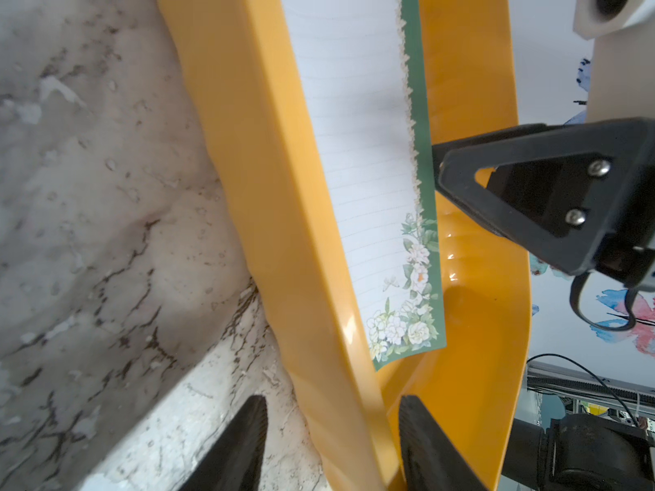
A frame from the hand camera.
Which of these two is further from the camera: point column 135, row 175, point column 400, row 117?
Point column 400, row 117.
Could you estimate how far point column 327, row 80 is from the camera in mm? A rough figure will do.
137 millimeters.
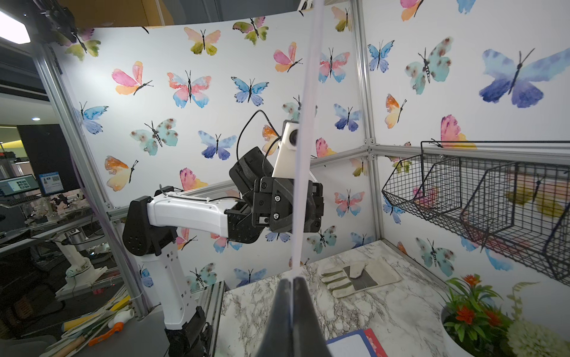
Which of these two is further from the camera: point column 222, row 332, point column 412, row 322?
Point column 222, row 332.
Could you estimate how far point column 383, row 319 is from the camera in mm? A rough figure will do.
550 millimeters.
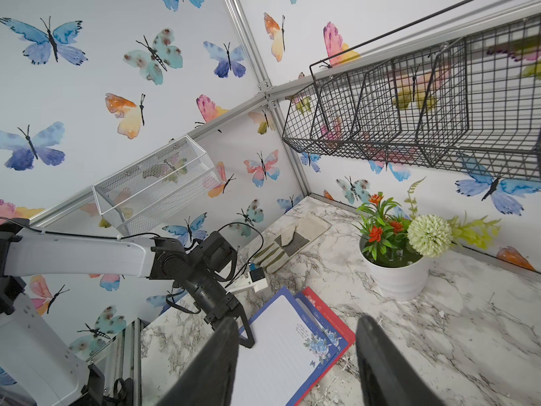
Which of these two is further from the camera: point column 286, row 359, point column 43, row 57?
Point column 43, row 57.
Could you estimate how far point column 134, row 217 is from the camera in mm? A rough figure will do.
556 millimeters.
